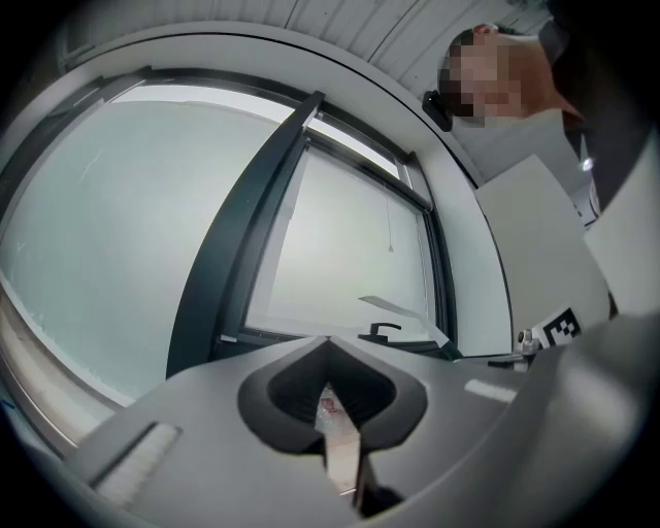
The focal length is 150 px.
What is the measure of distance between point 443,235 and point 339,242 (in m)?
0.649

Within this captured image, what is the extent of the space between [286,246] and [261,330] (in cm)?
24.3

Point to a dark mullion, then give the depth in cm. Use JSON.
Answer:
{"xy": [249, 227], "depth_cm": 32.1}

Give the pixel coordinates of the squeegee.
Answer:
(397, 307)

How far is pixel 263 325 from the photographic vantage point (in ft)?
1.194

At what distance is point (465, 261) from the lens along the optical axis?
0.616m

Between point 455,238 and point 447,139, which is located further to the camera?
point 447,139

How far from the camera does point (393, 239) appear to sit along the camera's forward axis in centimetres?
70.3

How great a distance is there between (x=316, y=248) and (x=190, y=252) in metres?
0.357

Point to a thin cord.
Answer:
(390, 234)

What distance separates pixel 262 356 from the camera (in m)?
0.075

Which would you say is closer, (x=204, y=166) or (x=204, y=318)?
(x=204, y=318)

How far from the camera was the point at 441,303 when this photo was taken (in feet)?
2.039

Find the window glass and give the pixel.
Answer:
[125,237]

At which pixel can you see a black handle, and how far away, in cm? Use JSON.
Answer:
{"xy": [376, 329], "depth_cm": 47.2}

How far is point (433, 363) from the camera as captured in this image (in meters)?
0.062

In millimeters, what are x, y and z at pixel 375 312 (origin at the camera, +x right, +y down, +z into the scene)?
(169, 169, 530)

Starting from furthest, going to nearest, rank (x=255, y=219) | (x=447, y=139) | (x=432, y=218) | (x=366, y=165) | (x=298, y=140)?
(x=447, y=139), (x=432, y=218), (x=366, y=165), (x=298, y=140), (x=255, y=219)

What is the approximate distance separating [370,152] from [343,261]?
3.032 feet

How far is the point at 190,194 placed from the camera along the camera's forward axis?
339 mm

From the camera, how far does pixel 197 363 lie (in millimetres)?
194

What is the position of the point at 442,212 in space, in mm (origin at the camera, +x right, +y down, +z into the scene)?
(690, -320, 790)

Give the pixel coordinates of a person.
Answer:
(603, 103)
